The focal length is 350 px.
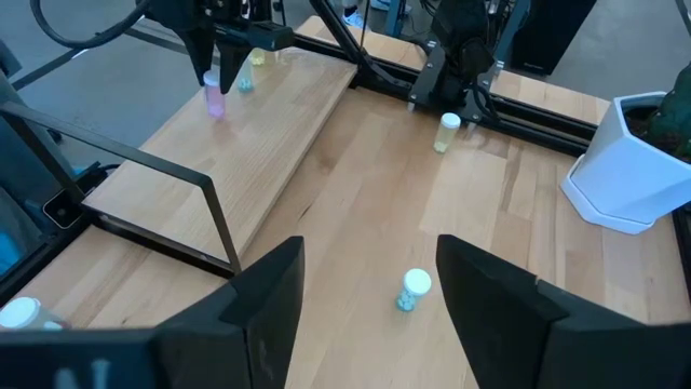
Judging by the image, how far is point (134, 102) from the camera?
184.3 cm

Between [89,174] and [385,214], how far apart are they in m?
0.377

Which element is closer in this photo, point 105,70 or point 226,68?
point 226,68

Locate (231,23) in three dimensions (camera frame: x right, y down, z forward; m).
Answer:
(-0.126, -0.189, 0.388)

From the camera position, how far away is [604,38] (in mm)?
2626

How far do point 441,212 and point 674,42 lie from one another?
3.435 m

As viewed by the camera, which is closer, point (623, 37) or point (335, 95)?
point (335, 95)

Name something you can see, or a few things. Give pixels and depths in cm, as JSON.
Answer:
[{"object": "shelf", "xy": [226, 162], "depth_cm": 45.0}, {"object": "bluish bottle", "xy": [414, 289], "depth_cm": 34.7}, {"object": "pale green bottle", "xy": [247, 80], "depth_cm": 53.4}]

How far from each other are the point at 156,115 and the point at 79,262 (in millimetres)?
1615

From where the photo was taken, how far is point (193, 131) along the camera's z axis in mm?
480

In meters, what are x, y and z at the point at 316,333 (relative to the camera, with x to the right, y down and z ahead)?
(-0.029, 0.152, 0.373)

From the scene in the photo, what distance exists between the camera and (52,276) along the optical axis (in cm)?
38.9

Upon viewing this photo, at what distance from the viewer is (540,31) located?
6.869ft

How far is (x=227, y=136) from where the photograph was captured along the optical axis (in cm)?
47.8

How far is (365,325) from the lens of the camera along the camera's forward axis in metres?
0.381

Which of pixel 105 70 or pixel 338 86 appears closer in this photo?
pixel 338 86

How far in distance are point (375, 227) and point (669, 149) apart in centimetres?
35.9

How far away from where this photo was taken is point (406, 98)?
24.45 inches
